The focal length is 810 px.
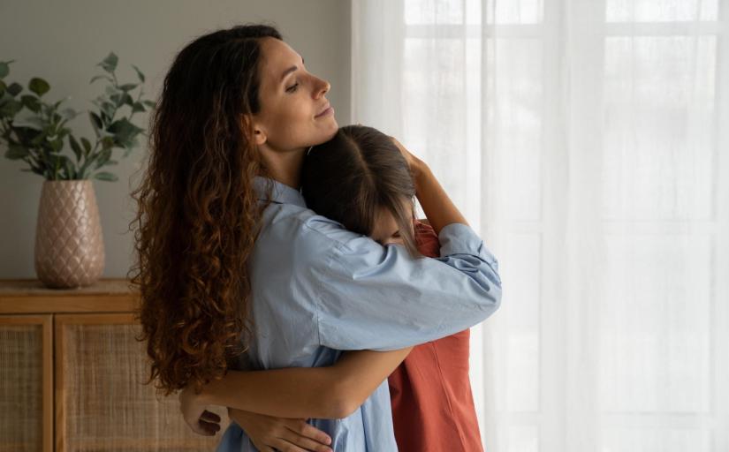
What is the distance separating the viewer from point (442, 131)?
2662mm

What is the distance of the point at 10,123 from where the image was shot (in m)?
2.49

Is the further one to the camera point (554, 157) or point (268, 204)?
point (554, 157)

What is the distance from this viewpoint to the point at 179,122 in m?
1.23

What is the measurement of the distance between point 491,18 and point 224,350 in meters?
1.74

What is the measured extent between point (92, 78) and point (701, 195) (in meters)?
2.09

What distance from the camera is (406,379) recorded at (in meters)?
1.35

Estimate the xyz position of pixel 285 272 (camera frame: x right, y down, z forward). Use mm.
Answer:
(-110, 65, 1132)

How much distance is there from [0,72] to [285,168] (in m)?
1.59

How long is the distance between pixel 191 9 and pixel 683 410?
7.11ft

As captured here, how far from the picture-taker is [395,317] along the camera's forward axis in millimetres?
1170

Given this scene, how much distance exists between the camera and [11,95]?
254 cm

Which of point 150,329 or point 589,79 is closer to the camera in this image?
point 150,329

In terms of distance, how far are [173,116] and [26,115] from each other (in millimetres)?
1748

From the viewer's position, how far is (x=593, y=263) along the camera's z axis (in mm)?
2674

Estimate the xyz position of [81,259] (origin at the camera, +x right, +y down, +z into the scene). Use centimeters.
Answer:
(-88, 11, 253)

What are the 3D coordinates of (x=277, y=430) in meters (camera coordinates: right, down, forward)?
(-0.13, 0.31, 1.24)

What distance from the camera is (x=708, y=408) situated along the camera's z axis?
8.96ft

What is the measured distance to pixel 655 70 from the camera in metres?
2.64

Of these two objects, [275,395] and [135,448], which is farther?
[135,448]

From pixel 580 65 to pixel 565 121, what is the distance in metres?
0.19
